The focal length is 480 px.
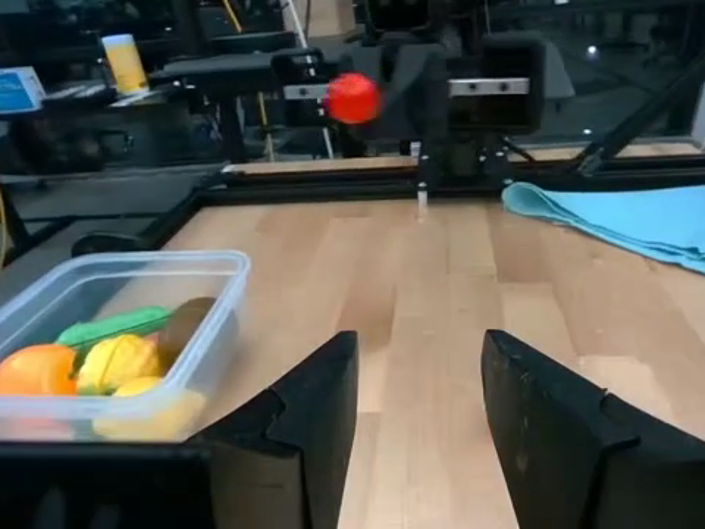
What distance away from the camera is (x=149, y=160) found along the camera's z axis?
11.693 ft

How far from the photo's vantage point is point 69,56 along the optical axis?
330.9 centimetres

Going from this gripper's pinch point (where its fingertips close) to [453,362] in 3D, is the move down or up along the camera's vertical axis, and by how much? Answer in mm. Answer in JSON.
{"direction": "down", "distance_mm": 52}

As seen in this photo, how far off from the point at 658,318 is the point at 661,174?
27.6cm

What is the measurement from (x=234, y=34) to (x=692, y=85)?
2.715 feet

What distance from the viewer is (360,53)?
315 mm

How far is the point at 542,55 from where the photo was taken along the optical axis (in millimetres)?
294

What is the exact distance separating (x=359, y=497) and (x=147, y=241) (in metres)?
0.399

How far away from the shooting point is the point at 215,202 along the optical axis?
0.667 meters

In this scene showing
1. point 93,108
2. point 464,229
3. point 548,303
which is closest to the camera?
point 548,303

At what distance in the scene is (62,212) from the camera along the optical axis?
3.027m

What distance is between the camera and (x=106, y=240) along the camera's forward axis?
53.1 cm

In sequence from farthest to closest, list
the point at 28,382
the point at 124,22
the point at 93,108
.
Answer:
the point at 124,22, the point at 93,108, the point at 28,382

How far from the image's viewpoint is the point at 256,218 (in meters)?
0.618

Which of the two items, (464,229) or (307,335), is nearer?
(307,335)

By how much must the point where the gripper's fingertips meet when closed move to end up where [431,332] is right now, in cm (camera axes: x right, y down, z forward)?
(4.7, 3.5, 27.2)

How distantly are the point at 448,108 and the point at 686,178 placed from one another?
0.405 m

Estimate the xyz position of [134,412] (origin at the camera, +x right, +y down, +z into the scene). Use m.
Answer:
(-0.115, 0.078, 0.257)

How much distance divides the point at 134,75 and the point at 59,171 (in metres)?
2.092

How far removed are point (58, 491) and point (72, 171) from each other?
4117 mm

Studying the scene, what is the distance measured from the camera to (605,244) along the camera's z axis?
466 millimetres

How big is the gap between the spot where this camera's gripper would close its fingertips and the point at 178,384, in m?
0.202

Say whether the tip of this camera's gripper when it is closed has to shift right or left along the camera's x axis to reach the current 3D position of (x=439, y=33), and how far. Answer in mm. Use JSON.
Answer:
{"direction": "right", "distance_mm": 44}

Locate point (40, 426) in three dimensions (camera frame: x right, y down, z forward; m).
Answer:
(-0.188, 0.098, 0.294)

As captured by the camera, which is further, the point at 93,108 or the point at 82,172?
the point at 82,172

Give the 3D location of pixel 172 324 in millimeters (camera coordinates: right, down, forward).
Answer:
(-131, 44, 355)

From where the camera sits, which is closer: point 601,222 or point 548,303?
point 548,303
